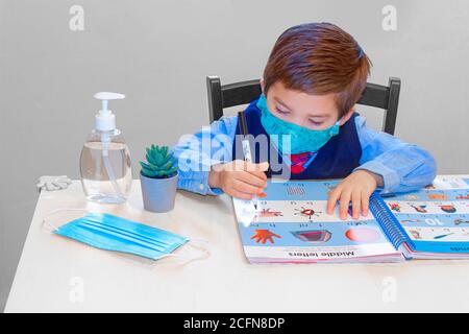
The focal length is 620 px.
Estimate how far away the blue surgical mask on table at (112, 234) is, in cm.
91.8
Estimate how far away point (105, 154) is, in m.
1.05
